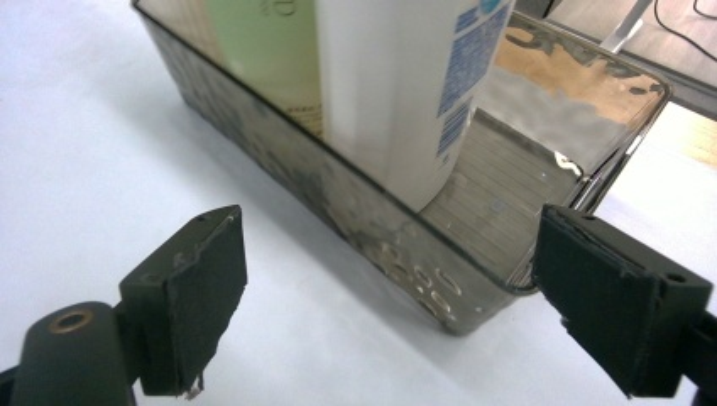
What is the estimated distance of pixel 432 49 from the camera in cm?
12.7

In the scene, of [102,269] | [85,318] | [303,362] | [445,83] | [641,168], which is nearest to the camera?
[85,318]

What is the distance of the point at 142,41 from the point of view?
314 mm

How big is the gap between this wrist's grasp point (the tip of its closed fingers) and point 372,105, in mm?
49

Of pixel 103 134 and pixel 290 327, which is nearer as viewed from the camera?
pixel 290 327

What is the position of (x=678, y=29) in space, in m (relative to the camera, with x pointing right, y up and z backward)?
(1.220, 0.657, -1.391)

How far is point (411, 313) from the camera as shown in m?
0.196

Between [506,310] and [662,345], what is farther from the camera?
[506,310]

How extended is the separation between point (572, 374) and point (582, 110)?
15.1 centimetres

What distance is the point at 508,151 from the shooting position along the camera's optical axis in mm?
254

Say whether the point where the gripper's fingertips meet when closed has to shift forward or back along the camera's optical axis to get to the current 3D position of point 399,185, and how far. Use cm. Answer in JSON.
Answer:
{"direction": "forward", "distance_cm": 6.8}

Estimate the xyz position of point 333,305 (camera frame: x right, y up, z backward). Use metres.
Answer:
(-0.013, -0.055, -0.198)

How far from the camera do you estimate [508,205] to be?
23.2cm

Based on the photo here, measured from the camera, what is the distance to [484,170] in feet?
0.809

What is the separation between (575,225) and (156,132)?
0.875 ft

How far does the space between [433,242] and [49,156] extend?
0.869 feet

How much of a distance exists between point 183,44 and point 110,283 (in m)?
0.136

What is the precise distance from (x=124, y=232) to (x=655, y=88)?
0.999 ft

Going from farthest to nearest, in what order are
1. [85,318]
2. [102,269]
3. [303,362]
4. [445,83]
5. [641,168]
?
[641,168]
[102,269]
[303,362]
[445,83]
[85,318]

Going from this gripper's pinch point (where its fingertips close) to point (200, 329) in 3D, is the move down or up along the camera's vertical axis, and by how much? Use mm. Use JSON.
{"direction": "down", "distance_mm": 19}

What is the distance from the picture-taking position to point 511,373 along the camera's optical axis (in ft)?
0.594

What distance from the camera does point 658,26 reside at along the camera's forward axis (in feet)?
4.586

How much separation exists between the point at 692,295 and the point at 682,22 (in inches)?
76.24

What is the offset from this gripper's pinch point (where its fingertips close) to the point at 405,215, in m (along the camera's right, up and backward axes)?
(0.009, 0.002, -0.029)

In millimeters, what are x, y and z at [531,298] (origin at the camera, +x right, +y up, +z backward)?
(95, -53, -201)

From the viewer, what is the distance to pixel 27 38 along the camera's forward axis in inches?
12.29

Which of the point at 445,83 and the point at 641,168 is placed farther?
the point at 641,168
